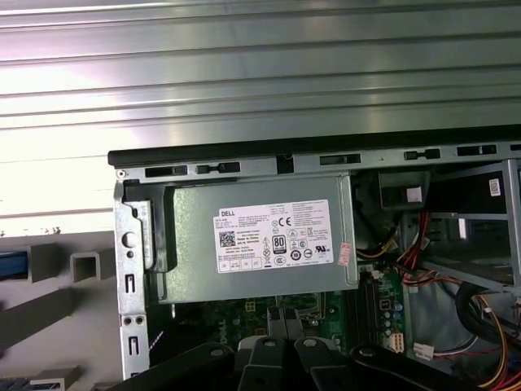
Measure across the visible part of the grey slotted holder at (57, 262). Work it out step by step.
Actual span: about 3.8 cm
Edges: (32, 245), (33, 282)
Apparent span = sqrt((33 - 32)^2 + (282 - 245)^2) = 37 px
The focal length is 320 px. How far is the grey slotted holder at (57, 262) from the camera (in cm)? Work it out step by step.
Depth = focal length * actual span / apparent span = 320 * 3.8 / 37 = 32.9 cm
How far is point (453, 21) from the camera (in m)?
0.391
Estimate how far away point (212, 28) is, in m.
0.383
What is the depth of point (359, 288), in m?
0.350
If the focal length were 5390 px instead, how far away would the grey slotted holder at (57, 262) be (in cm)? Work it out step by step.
Depth = focal length * actual span / apparent span = 5390 * 3.8 / 37 = 553.6 cm
